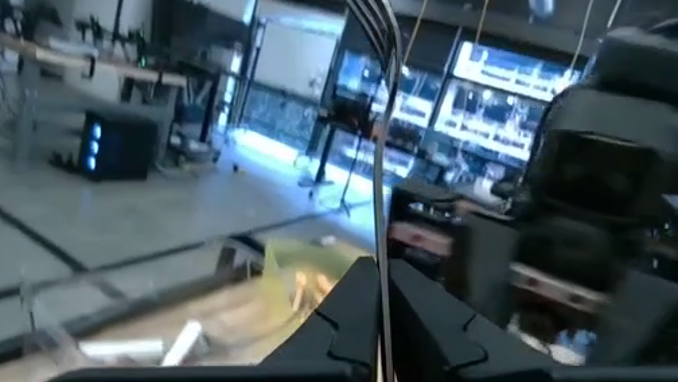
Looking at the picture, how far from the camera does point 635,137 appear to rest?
18.2cm

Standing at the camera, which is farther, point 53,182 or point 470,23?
point 470,23

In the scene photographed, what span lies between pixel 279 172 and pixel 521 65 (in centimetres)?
279.4

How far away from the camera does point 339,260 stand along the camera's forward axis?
801 millimetres

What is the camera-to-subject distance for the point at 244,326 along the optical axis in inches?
23.26

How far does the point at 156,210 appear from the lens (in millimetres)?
3091

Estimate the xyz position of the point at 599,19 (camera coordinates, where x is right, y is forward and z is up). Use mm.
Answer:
(2397, 4007, 1578)

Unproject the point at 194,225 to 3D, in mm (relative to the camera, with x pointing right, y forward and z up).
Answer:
(-1014, 3054, -242)

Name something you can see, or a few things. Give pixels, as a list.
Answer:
- dark fork (393,67)

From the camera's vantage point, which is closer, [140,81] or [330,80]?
[140,81]

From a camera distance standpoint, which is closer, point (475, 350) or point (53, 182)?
point (475, 350)

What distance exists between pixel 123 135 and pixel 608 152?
3.558 meters

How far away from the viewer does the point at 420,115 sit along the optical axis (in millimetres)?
4621

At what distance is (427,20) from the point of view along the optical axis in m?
4.569

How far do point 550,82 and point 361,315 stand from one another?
4.674m

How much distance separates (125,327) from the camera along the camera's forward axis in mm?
516

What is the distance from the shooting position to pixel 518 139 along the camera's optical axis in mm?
4298

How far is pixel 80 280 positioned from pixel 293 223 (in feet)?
6.056
